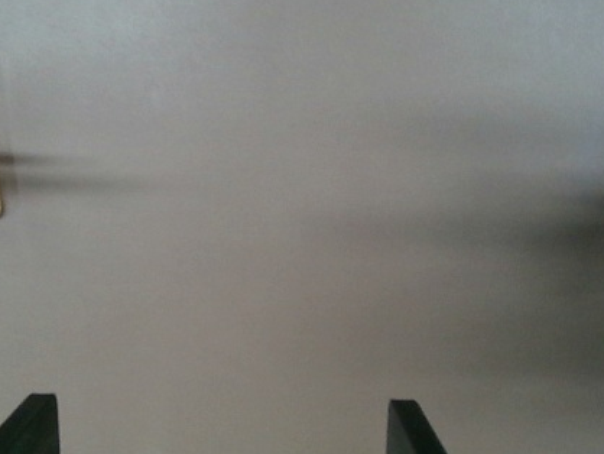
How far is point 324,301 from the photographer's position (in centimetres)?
58.0

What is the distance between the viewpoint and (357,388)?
61.0cm

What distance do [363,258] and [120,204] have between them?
0.810 ft

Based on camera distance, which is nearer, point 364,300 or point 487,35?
point 487,35

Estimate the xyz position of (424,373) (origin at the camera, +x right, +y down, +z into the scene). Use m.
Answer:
(0.128, 0.156, 0.608)

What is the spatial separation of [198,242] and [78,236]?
12.2cm

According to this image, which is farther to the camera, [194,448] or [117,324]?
[194,448]

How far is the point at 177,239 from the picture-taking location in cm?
55.4

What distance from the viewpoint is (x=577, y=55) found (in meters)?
0.520

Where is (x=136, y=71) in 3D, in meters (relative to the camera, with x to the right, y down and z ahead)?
(-0.154, -0.144, 0.506)

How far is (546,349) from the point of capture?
0.605 meters

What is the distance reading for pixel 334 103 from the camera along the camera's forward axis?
0.522 meters

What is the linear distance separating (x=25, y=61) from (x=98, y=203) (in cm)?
14.8

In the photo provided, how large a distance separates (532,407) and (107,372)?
1.512 ft

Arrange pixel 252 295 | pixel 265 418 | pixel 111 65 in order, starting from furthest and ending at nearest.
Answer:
pixel 265 418, pixel 252 295, pixel 111 65

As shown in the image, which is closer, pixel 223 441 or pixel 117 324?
pixel 117 324

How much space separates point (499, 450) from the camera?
0.639 m

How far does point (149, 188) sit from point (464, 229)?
31.1 cm

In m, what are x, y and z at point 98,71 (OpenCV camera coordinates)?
(-0.189, -0.144, 0.504)

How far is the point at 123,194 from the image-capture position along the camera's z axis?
539 millimetres

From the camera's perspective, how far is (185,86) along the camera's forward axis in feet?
1.679

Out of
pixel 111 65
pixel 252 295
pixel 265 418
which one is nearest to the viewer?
pixel 111 65

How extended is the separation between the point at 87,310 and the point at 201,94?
255 millimetres
